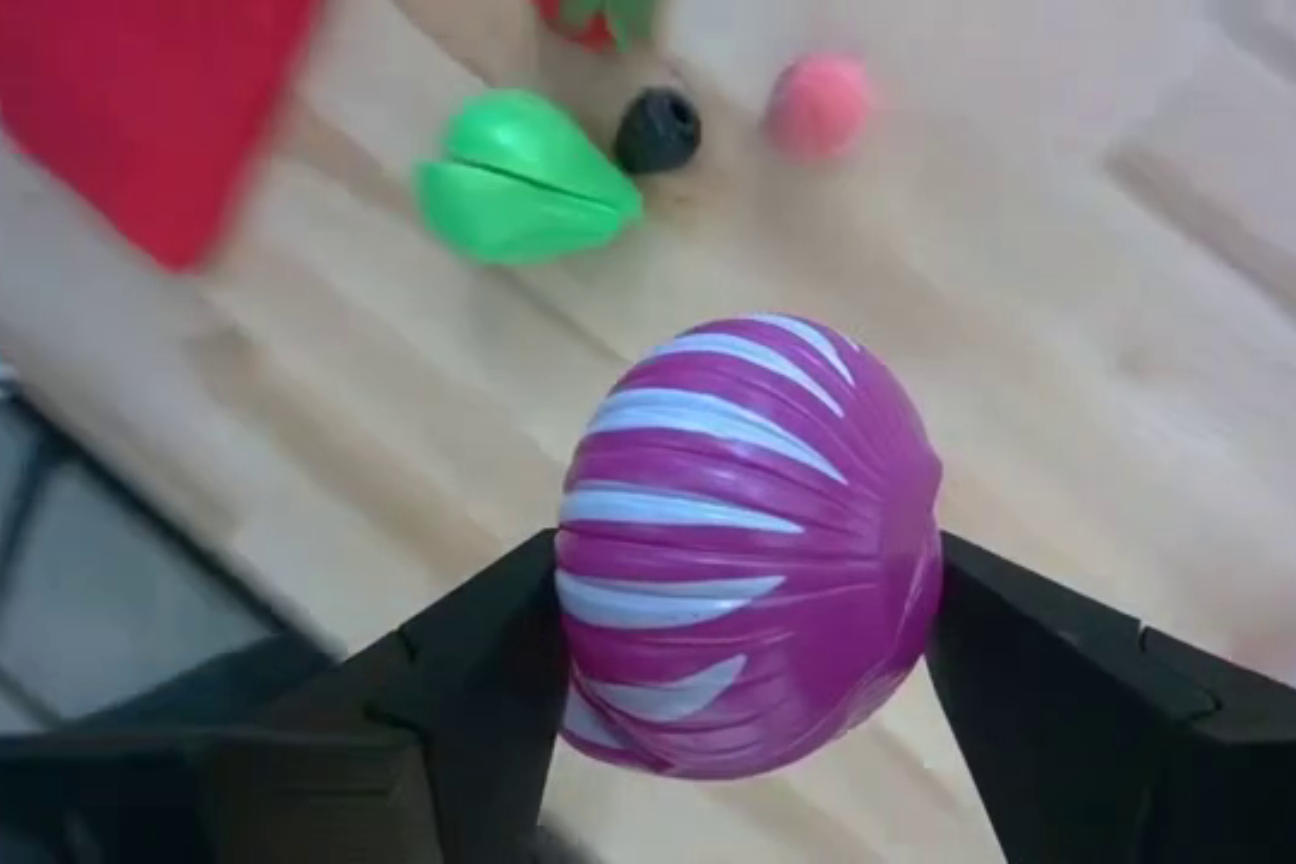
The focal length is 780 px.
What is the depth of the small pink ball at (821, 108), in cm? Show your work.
Physical size ≈ 2.5 cm
Edges: (774, 93), (865, 123)
Size in the image = √((865 − 774)² + (123 − 93)²) = 96 px
Depth = focal length × physical size / size in the image = 780 × 2.5 / 96 = 20.3 cm
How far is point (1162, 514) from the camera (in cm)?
23.0
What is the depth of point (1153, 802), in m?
0.061
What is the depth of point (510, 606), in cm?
7.8
